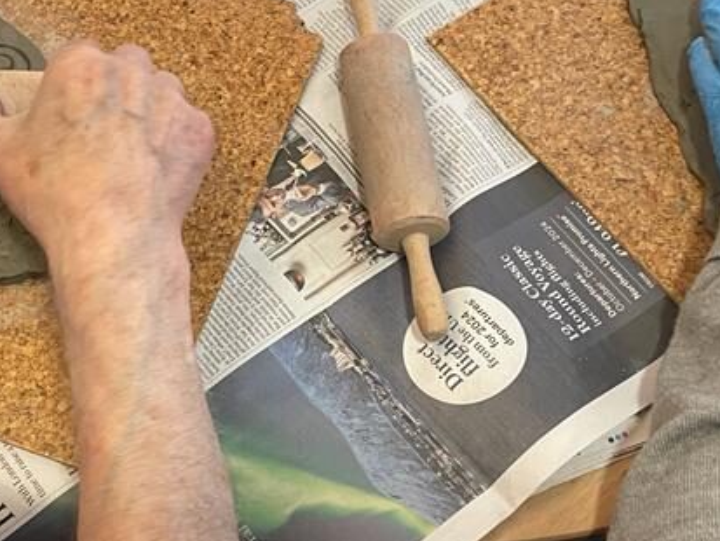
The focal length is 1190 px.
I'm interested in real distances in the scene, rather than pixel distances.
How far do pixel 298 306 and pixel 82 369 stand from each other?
0.56 ft

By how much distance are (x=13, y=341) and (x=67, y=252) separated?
81 millimetres

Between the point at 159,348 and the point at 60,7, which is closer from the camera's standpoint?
the point at 159,348

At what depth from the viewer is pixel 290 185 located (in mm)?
869

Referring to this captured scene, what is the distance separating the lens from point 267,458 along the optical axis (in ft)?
2.55

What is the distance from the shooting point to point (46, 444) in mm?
750

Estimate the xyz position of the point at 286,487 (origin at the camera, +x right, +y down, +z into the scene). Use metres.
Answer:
(-0.05, 0.14, 0.77)

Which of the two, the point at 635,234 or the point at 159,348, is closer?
the point at 159,348

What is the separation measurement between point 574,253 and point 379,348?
158mm

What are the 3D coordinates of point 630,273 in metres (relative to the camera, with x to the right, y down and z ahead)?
(0.19, 0.00, 0.86)

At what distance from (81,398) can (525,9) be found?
475 millimetres

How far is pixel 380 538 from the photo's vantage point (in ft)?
2.51

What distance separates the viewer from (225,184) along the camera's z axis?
856 mm

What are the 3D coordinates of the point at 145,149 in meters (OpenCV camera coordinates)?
(-0.14, -0.08, 0.78)

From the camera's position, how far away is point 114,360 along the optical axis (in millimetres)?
711

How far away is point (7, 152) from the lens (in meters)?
0.78

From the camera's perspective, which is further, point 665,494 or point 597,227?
point 597,227

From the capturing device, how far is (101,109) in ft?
2.54

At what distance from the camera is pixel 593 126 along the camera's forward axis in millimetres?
905

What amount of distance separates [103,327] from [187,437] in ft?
0.29

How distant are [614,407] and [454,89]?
10.7 inches
